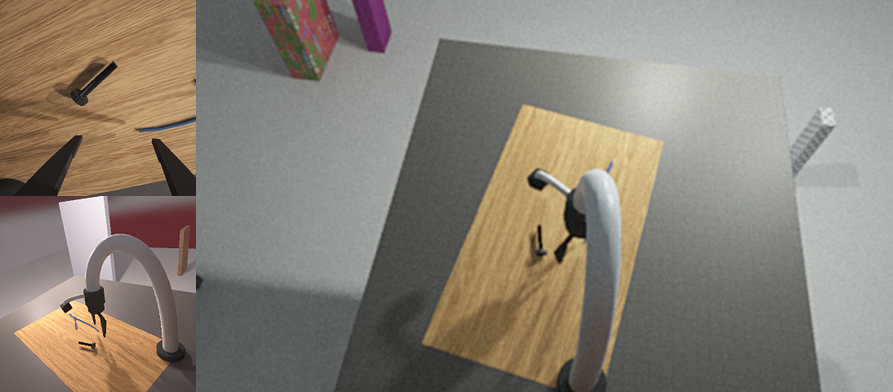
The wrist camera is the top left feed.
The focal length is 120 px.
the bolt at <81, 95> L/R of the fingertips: left
